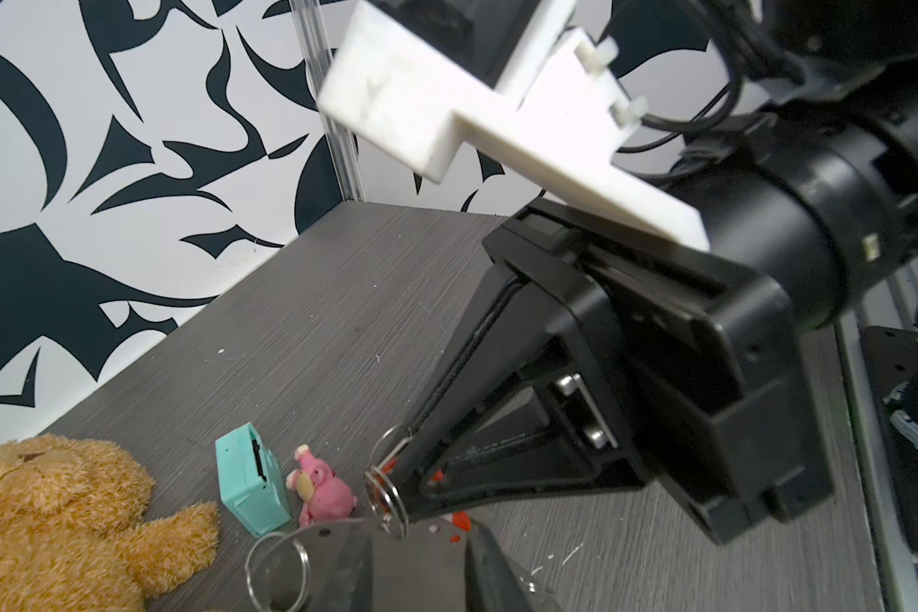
Input: Between the pink toy and the teddy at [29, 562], which sits farther from the robot's fingertips?
Output: The teddy.
Input: To get the teal box at [253, 490] over to the teddy, would it have to go right or left in the image?
Output: Left.
